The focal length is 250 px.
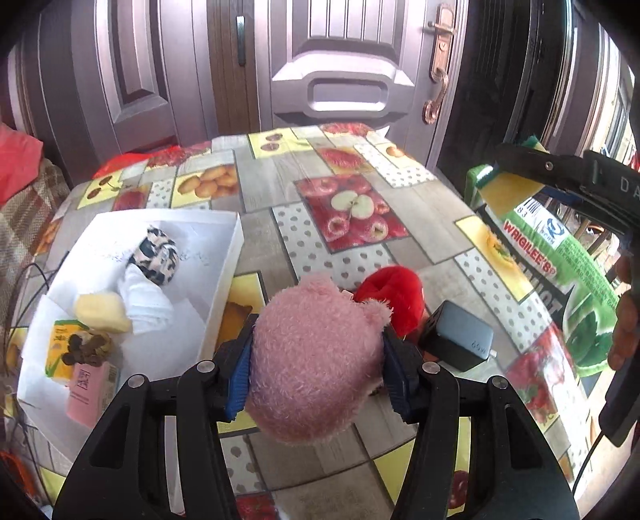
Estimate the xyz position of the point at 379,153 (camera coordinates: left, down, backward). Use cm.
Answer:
(-12.8, -22.3, -45.9)

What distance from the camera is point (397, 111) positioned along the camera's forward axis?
0.757 metres

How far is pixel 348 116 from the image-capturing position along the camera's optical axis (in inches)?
29.07

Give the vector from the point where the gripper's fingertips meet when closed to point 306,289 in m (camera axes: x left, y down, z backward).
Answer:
(0.004, -0.023, 0.028)

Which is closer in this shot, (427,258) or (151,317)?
(151,317)

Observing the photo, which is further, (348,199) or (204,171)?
(204,171)

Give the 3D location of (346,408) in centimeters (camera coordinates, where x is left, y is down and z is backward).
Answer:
(-1.2, 5.7, -8.4)

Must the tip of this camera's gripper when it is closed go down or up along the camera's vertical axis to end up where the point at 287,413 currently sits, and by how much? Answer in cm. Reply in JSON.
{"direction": "down", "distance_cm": 2.1}

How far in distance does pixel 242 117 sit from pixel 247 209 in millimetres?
392

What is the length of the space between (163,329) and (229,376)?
6.10 inches

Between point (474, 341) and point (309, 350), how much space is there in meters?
0.174

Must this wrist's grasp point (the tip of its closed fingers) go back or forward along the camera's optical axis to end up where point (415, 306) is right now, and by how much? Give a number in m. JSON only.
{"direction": "forward", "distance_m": 0.044}

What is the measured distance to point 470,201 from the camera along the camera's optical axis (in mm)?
560

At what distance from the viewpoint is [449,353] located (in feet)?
0.620

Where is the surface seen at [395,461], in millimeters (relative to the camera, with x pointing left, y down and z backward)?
(-63, 160, -141)

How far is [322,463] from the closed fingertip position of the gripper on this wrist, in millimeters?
121

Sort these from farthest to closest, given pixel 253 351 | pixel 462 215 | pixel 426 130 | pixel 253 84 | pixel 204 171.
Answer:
pixel 426 130 > pixel 253 84 > pixel 204 171 > pixel 462 215 > pixel 253 351

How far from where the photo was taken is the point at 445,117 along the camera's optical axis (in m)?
0.788

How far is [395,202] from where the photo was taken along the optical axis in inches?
14.10

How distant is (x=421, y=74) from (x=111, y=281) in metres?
1.041

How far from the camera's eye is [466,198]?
0.578m

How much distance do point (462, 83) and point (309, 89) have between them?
1.596m

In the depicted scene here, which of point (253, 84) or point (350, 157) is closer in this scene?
point (350, 157)

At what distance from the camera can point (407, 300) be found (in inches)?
6.81

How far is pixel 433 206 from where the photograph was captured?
353 mm

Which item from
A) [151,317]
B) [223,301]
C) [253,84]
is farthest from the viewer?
[253,84]

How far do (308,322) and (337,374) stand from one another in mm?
23
